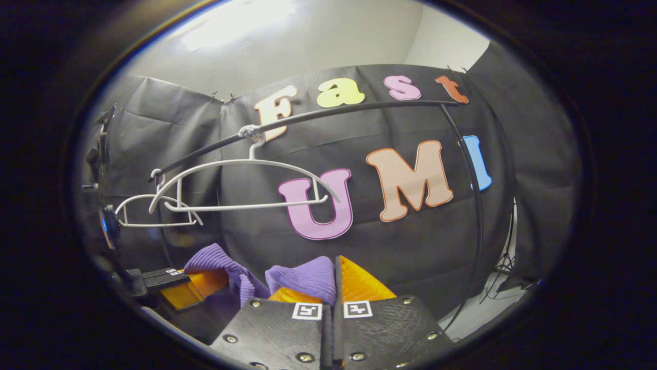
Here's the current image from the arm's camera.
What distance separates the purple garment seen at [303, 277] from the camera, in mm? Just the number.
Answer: 98
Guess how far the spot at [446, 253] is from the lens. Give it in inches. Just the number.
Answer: 20
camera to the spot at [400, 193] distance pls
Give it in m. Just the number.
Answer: 0.57
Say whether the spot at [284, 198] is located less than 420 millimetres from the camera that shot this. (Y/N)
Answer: N
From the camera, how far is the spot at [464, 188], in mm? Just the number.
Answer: 524
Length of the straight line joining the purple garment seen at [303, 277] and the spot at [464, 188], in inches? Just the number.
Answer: 29
